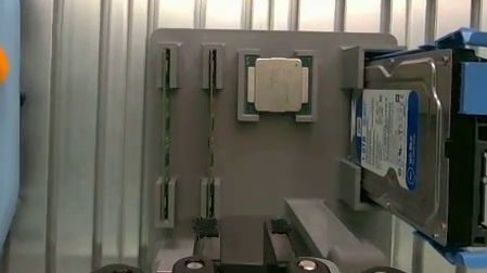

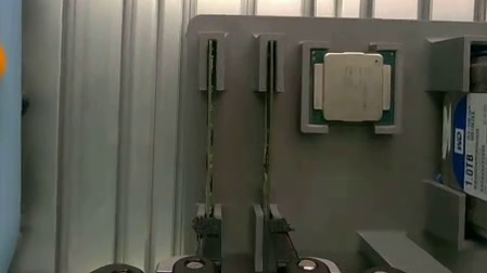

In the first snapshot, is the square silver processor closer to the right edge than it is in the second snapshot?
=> no
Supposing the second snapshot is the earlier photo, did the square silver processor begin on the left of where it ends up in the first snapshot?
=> no
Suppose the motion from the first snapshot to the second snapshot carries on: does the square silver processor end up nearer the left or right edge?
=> right
